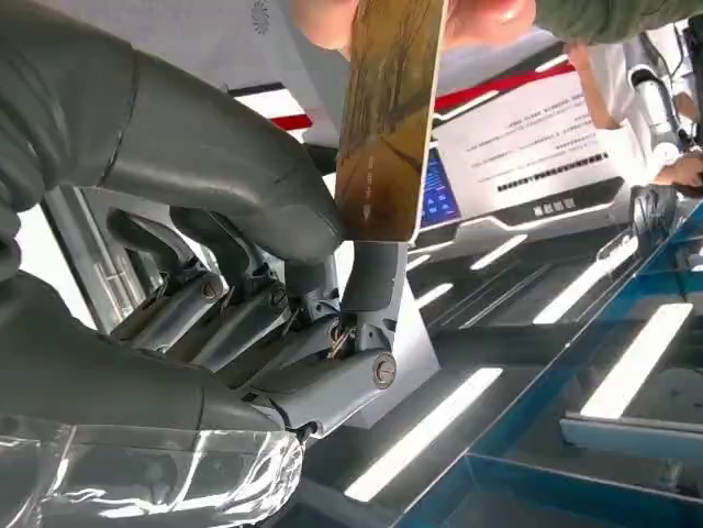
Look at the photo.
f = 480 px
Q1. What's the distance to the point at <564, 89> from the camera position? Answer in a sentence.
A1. The distance from the camera to the point at <564, 89> is 710.2 centimeters.

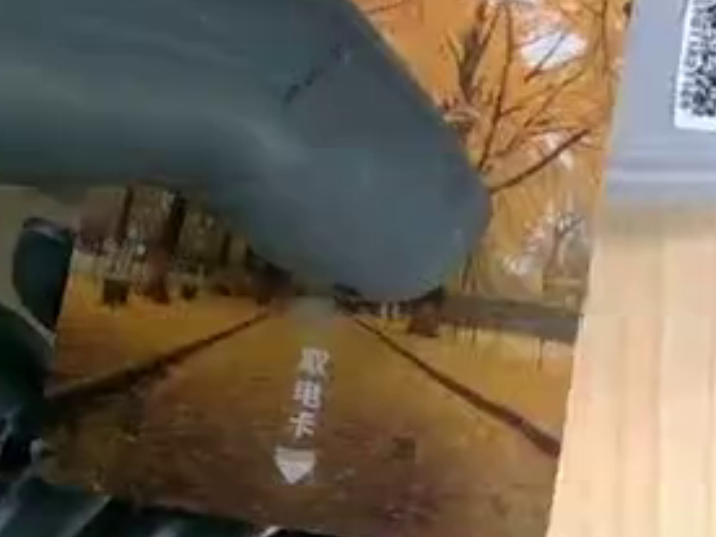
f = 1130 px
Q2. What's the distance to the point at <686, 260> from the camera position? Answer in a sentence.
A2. The distance from the camera to the point at <686, 260> is 17.9 centimeters.

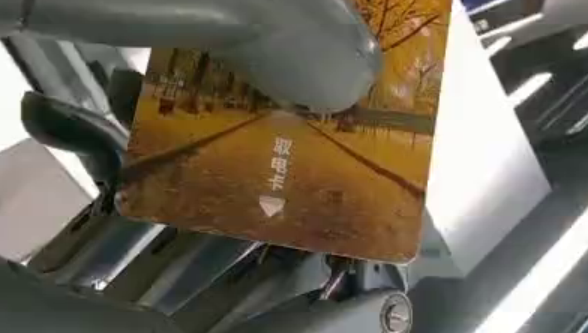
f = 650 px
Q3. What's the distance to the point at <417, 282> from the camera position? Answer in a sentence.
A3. The distance from the camera to the point at <417, 282> is 405.7 centimeters.

